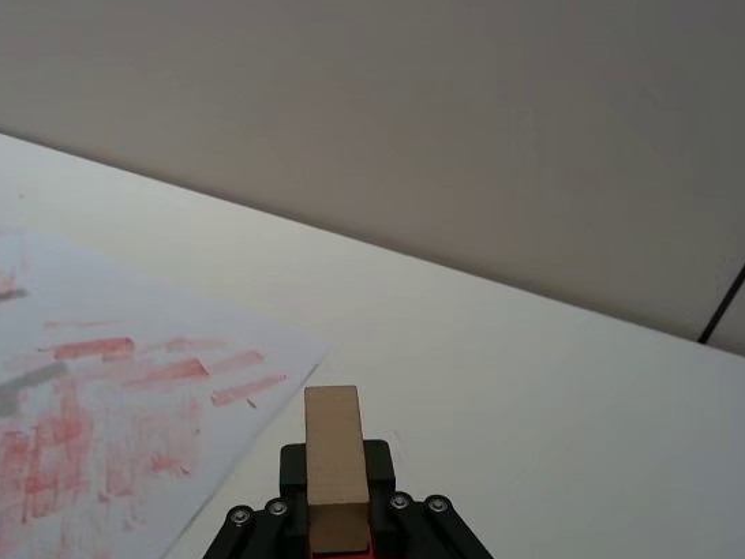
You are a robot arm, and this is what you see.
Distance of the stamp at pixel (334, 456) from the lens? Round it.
Maybe 6 inches.
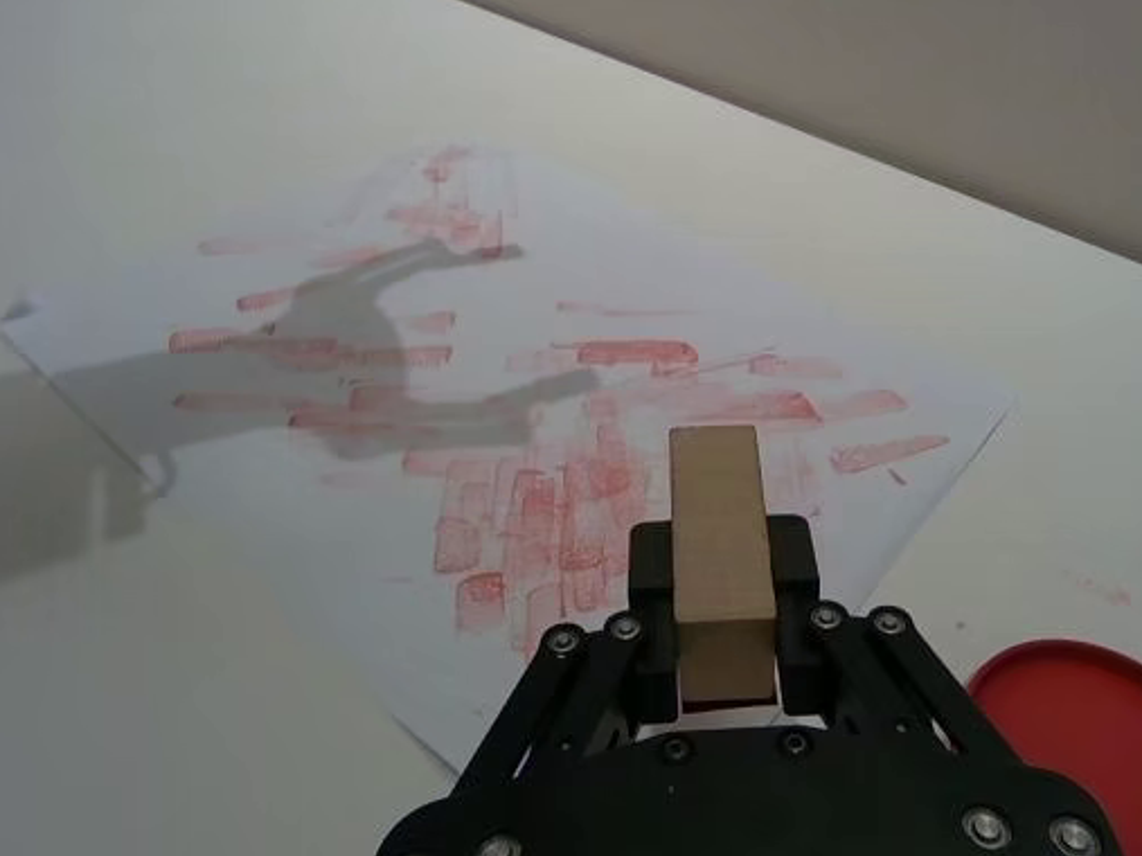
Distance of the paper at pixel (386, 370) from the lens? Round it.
Maybe 12 inches.
